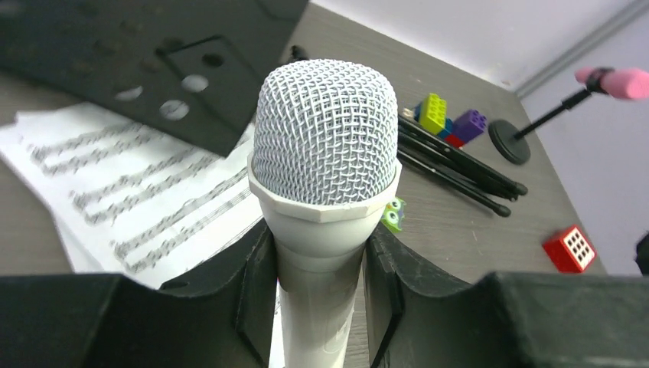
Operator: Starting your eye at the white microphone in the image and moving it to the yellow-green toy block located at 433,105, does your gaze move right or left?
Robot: Right
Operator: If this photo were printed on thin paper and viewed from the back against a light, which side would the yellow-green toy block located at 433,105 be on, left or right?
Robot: Left
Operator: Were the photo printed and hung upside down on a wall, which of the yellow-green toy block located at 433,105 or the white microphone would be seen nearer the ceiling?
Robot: The white microphone
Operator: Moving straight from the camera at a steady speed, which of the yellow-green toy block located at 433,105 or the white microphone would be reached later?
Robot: The yellow-green toy block
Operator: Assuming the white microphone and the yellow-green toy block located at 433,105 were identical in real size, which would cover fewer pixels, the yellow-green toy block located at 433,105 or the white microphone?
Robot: The yellow-green toy block
